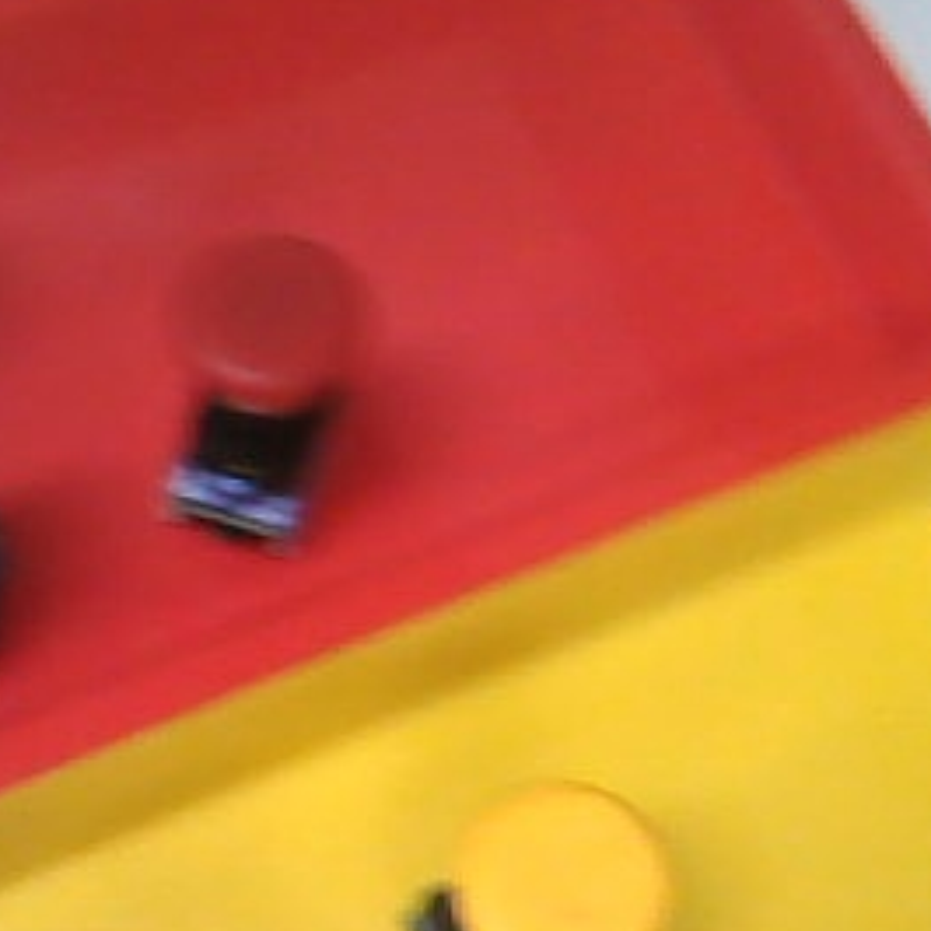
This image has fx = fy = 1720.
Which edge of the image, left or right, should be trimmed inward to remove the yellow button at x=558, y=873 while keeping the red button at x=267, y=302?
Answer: right
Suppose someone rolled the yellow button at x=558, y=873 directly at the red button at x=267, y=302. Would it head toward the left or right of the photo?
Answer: left
